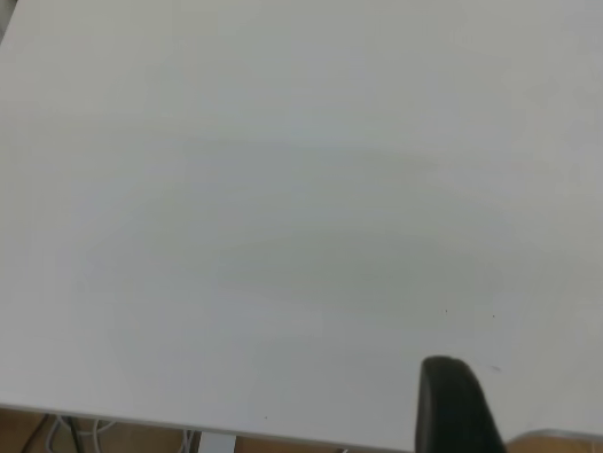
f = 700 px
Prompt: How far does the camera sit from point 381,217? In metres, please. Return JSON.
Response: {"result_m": 0.529}

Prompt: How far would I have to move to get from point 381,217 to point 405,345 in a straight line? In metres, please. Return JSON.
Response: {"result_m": 0.101}

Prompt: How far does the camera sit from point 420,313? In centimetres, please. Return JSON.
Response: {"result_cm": 49.2}

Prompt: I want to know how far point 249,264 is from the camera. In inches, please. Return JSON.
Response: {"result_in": 20.2}

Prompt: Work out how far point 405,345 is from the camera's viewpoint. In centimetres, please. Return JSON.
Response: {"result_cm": 48.2}

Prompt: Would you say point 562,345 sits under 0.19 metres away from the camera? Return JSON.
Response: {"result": false}

